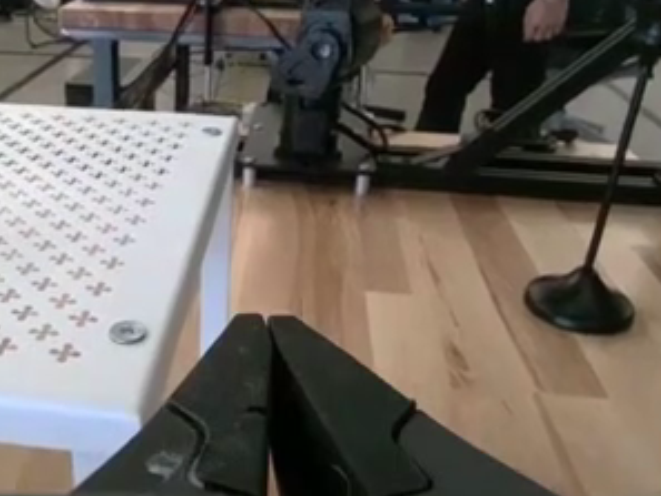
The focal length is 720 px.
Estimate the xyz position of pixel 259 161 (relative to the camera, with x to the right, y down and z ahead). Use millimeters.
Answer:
(-70, -83, 690)

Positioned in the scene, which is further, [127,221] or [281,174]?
[281,174]

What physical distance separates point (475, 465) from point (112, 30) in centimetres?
174.8

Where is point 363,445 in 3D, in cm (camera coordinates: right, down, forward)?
(0.3, 1.8, 6.9)

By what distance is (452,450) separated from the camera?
69 mm

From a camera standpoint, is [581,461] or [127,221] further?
[581,461]

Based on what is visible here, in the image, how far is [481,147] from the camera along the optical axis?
0.702m

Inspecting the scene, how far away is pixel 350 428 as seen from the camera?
72mm

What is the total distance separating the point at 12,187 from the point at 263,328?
7.62 inches

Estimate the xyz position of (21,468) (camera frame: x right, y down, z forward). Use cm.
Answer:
(-14.9, 10.7, 33.0)

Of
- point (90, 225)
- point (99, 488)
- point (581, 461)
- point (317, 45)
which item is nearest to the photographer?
point (99, 488)

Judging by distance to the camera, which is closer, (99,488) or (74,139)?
(99,488)

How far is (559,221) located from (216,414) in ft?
2.070

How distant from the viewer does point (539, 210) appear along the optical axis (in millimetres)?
691

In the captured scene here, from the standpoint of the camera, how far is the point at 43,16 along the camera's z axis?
178.42 inches

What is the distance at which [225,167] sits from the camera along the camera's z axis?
0.995ft

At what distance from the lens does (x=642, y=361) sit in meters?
0.481

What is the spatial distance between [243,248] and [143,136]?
25.2 cm

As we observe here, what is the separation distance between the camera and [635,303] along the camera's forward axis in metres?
0.546

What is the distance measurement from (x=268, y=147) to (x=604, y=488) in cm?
44.7

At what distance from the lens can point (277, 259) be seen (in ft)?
1.823

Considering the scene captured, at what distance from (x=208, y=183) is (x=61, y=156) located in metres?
0.068

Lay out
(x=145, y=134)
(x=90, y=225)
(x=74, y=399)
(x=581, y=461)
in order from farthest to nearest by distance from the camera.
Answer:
1. (x=581, y=461)
2. (x=145, y=134)
3. (x=90, y=225)
4. (x=74, y=399)
